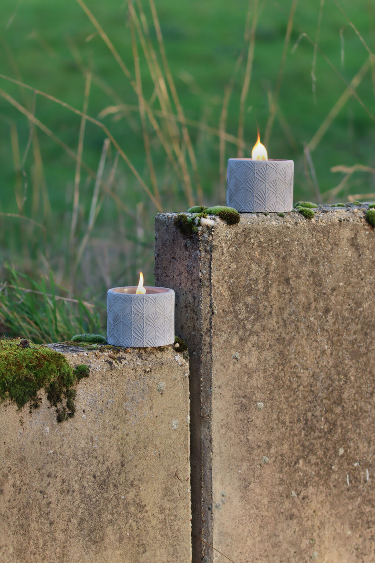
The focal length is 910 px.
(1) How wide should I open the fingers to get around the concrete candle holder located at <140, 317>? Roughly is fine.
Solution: 8 centimetres
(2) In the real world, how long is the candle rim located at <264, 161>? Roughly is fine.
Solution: 9 centimetres
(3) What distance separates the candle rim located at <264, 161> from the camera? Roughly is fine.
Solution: 119 centimetres
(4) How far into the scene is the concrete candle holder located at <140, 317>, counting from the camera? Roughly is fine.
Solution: 112 centimetres
